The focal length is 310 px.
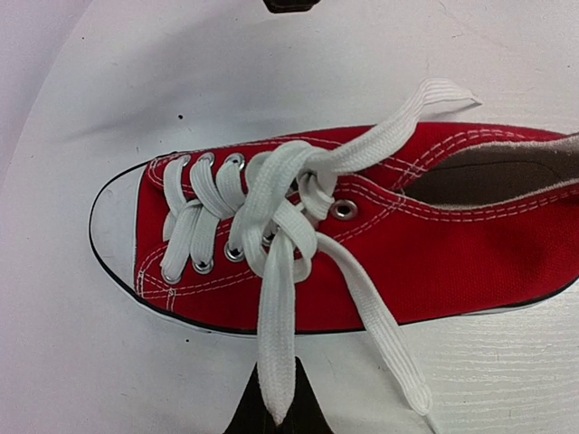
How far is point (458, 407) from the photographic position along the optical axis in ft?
0.334

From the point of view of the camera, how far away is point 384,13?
174 millimetres

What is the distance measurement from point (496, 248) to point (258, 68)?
0.588 feet

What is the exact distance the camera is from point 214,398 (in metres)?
0.141

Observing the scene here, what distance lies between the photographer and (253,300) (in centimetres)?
11.9

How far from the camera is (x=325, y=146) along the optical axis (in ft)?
0.313

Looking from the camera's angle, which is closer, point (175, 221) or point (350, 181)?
point (350, 181)

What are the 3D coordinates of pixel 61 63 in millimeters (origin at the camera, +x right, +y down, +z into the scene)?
(-350, -235, 365)

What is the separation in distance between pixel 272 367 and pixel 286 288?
0.071 feet

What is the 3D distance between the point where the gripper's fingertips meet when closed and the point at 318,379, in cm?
4.6

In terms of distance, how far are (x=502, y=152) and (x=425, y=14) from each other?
0.491 feet

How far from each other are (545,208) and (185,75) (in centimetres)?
24.3

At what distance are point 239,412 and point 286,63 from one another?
7.58 inches

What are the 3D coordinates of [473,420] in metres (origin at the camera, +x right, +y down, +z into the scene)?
(0.086, 0.094, 0.097)

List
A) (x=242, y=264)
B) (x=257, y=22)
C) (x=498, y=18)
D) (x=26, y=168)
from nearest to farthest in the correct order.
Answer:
(x=242, y=264)
(x=498, y=18)
(x=257, y=22)
(x=26, y=168)

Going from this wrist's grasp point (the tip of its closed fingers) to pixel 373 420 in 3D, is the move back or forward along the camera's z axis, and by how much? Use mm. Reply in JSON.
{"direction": "forward", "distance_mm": 19}

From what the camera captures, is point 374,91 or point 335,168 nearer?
point 335,168

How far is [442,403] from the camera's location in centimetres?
10.5

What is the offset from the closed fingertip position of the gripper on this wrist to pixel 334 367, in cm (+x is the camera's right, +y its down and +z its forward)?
(2.4, 1.9, 3.3)

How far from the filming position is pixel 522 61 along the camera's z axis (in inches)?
5.16

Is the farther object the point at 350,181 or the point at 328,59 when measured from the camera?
the point at 328,59

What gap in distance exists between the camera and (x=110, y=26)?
1.076 ft

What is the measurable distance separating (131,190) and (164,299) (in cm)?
5.5

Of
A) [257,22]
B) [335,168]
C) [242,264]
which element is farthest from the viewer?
[257,22]

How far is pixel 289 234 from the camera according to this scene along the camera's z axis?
0.287 feet

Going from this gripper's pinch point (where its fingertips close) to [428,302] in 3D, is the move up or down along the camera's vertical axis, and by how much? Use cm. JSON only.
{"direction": "up", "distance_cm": 2.2}

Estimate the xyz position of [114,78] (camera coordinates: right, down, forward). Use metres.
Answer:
(-0.174, -0.139, 0.268)
